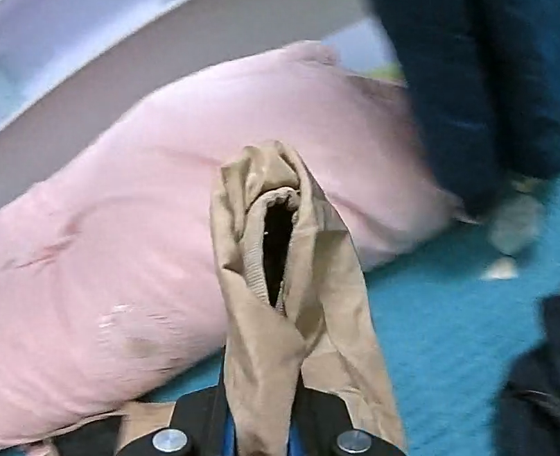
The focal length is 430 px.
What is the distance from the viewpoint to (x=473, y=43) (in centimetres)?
26.2

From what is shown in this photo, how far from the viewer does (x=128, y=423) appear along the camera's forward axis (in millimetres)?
450

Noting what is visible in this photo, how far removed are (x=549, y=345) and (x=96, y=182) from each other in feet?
1.722

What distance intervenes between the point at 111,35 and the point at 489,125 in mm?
806

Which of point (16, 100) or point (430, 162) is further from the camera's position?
point (16, 100)

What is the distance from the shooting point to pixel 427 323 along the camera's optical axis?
0.411m

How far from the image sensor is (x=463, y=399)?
1.085ft

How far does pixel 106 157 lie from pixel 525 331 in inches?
21.30

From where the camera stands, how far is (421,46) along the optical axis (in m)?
0.282

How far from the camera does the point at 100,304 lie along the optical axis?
0.442 metres

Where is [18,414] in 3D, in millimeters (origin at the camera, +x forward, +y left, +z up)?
(454, 347, -244)

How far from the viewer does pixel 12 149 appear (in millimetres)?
841

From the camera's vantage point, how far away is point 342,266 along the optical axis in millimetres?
123

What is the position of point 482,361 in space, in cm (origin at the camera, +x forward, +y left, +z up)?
(34.8, -18.7, -11.9)

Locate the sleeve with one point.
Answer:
(283, 301)

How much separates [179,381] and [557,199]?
0.520 meters

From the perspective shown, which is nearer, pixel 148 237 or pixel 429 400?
pixel 429 400

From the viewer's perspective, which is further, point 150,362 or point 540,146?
point 150,362
